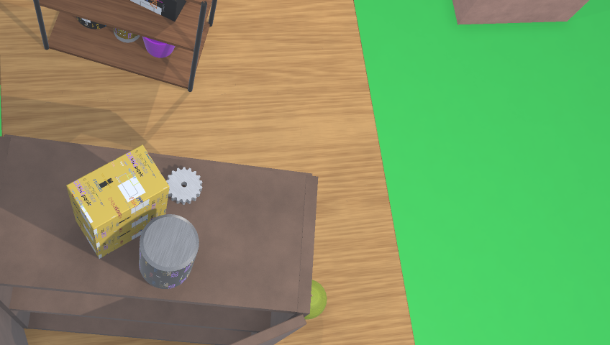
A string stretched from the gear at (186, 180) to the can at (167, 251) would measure 16.2cm.
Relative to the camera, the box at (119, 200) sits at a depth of 84.8cm.
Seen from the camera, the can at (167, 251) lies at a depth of 87.3cm.
